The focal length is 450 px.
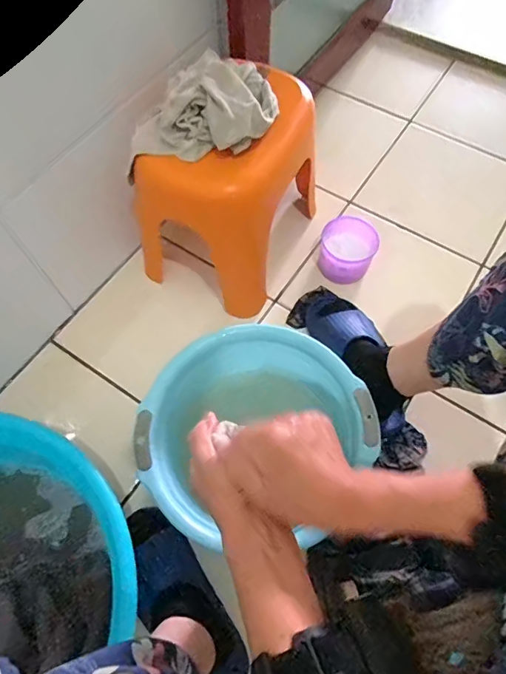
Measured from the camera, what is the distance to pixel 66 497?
0.652 metres

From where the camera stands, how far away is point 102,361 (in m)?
0.845

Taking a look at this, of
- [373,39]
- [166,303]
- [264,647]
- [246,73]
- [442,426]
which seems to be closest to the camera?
[264,647]

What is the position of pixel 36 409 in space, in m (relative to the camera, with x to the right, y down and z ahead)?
(-0.366, 0.122, 0.757)

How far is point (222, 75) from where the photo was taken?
2.059 ft

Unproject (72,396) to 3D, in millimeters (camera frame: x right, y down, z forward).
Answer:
(-318, 105, 787)

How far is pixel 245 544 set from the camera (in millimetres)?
345

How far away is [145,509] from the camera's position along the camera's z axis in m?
0.710

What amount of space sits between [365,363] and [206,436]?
0.440 meters

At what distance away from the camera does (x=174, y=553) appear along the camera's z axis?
67.8 cm

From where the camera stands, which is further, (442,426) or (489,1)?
(489,1)

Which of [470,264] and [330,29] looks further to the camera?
[330,29]

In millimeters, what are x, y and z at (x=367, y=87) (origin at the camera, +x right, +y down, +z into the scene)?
(323, -706, 1266)

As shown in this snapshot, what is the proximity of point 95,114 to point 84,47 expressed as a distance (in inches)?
4.10

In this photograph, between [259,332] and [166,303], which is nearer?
[259,332]

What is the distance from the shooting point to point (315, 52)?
4.035ft

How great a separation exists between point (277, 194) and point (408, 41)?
751mm

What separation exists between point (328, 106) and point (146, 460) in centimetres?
93.1

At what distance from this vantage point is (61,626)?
56.0cm

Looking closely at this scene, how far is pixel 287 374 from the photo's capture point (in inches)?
28.87

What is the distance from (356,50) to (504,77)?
0.383m

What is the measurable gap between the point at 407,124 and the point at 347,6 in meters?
0.367

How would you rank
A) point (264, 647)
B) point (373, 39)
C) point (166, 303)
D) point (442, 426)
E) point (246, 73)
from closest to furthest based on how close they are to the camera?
point (264, 647), point (246, 73), point (442, 426), point (166, 303), point (373, 39)
